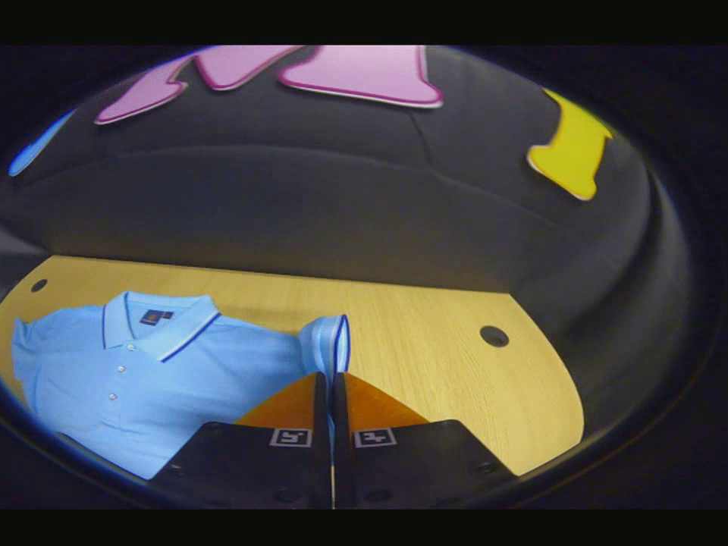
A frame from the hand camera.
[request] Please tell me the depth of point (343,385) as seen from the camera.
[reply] about 11.7 cm
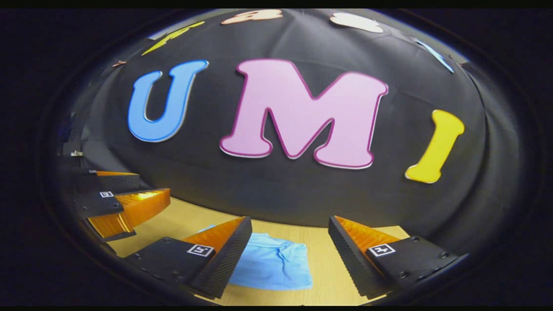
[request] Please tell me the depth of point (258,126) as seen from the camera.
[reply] about 32.3 cm
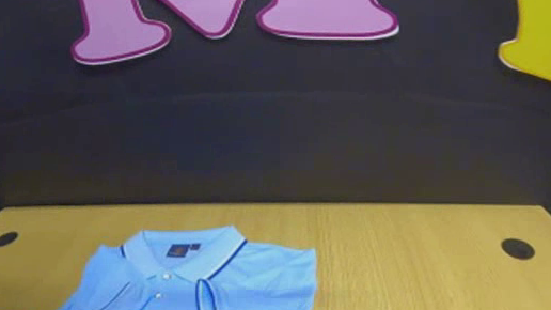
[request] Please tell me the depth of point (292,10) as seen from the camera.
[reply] about 34.3 cm
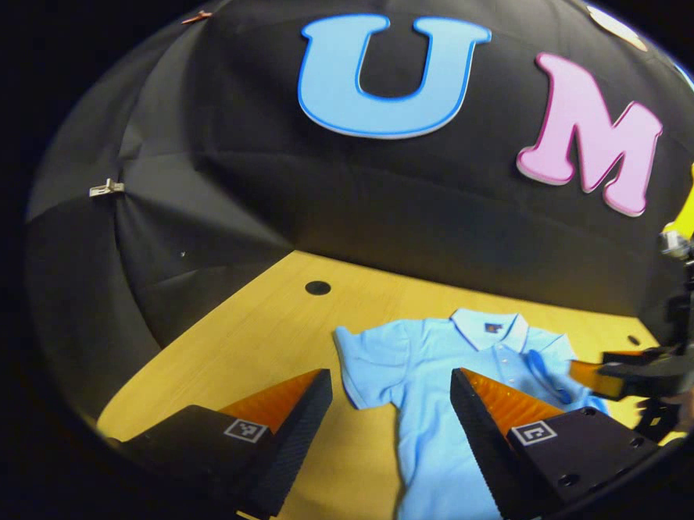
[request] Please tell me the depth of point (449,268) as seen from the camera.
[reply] about 50.5 cm
